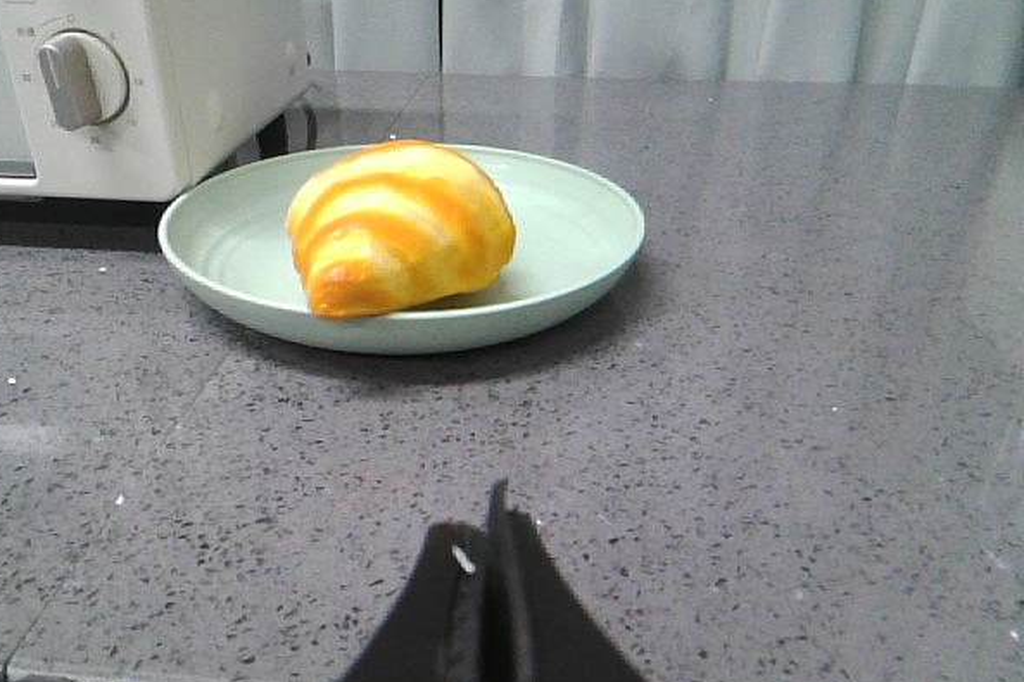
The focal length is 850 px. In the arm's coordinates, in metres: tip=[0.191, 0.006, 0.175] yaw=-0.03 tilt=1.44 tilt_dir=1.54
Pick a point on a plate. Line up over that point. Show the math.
Plate: at (582, 237)
Spot straight below the gripper: below the picture
Offset right in the picture ≈ 0.046 m
Offset up in the picture ≈ 0.269 m
Picture right, in the arm's axes = (cos(yaw), sin(yaw)) = (cos(-0.03), sin(-0.03)) = (1.000, -0.030)
Picture up, in the arm's axes = (-sin(yaw), cos(yaw)) = (0.030, 1.000)
Move = offset right · picture right + offset up · picture up = 0.046 · (1.000, -0.030) + 0.269 · (0.030, 1.000) = (0.054, 0.268) m
Target = tip + move = (0.191, 0.006) + (0.054, 0.268) = (0.245, 0.274) m
Distance to move = √(0.054² + 0.268²) = 0.273 m
Lined up before moving (within 0.02 m)? 0.273 ≥ 0.02, so no
